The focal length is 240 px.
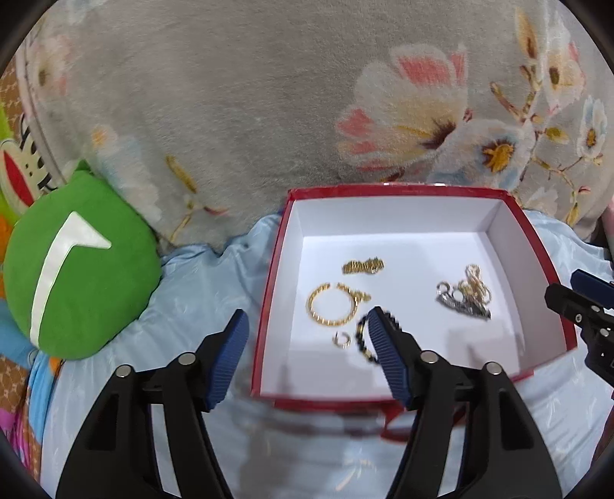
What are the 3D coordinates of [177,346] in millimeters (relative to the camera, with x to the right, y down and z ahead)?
(-174, 130, 261)

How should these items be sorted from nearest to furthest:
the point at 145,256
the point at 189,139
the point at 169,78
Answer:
1. the point at 169,78
2. the point at 189,139
3. the point at 145,256

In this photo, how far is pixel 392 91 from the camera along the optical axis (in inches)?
8.36

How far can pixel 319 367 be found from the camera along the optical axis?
0.773 feet

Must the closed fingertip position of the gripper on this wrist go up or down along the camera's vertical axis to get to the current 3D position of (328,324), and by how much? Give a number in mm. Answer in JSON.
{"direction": "down", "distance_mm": 54}

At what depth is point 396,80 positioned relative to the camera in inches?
7.91

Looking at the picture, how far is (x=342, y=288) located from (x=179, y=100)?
311 millimetres

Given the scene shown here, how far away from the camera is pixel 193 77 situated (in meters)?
0.190

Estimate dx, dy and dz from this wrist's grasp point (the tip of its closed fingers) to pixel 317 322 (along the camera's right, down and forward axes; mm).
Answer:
(13, 52, 140)

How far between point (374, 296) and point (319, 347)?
3.65 inches

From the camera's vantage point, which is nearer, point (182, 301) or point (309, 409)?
point (309, 409)

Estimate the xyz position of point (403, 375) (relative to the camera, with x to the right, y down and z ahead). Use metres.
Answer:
(0.034, 0.044, 0.070)

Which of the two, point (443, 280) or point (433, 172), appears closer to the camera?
point (443, 280)

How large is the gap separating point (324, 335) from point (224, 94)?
30.1 cm

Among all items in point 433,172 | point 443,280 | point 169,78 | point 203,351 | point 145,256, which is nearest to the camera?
point 203,351

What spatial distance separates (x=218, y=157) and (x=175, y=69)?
0.134 metres

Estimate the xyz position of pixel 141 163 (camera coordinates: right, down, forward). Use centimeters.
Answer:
(-24.0, -12.3, 26.2)

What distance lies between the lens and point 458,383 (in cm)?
6.1

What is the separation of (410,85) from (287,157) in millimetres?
183

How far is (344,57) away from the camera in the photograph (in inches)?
7.32

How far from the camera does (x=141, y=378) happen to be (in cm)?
6.2

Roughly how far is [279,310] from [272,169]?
7.31 inches

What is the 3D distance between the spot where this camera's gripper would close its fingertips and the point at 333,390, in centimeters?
14.6

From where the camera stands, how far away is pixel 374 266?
30.4cm

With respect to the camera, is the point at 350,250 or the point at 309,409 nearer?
the point at 309,409

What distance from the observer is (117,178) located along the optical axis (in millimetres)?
271

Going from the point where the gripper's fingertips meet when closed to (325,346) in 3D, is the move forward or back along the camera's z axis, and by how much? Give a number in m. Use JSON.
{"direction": "forward", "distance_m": 0.119}
